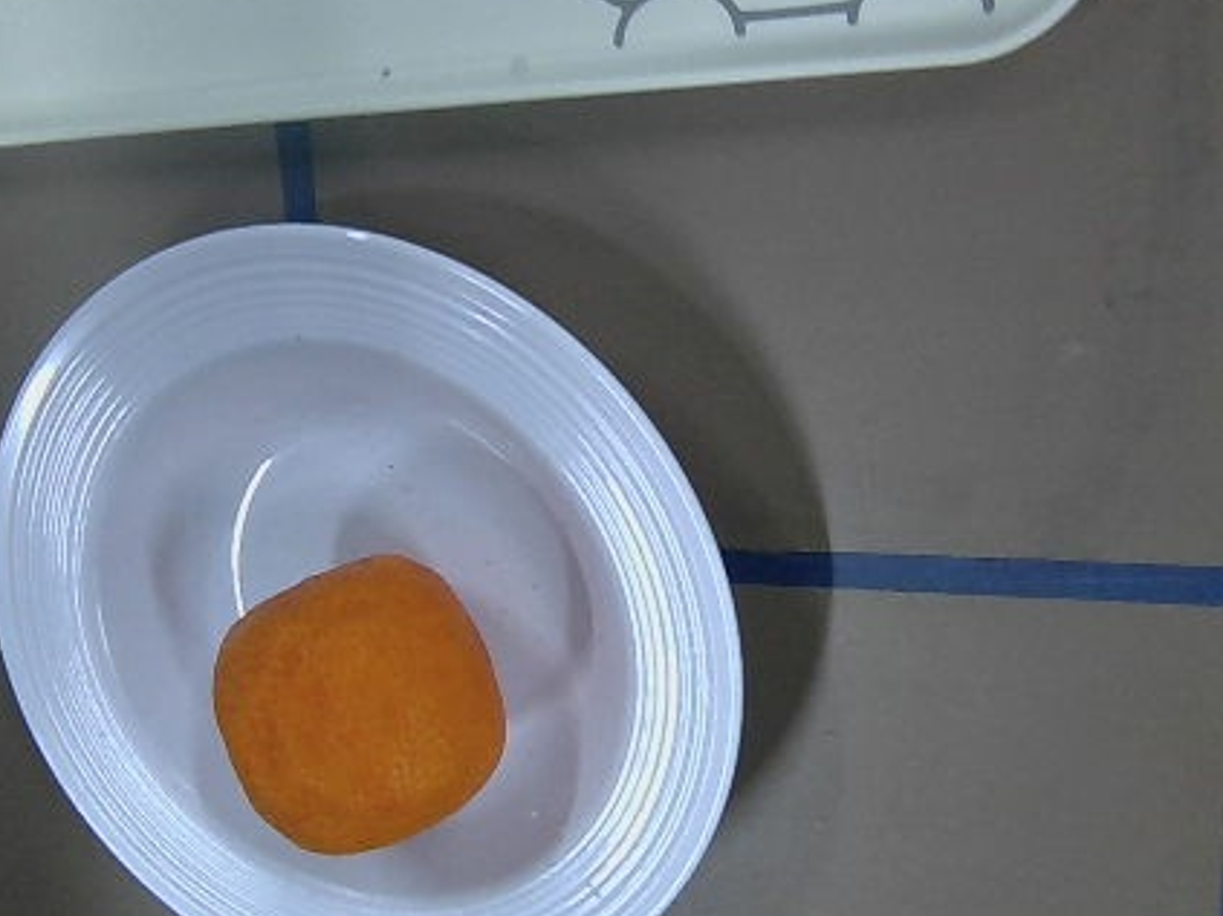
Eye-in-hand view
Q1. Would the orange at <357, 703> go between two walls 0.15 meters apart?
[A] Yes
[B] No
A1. A

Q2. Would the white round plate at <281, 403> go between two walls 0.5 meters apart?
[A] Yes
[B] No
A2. A

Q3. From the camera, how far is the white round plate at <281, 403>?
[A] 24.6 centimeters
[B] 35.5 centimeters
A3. B

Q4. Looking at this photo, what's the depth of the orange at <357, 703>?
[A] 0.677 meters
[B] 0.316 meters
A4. B

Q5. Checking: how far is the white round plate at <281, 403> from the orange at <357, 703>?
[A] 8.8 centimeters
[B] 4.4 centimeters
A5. A

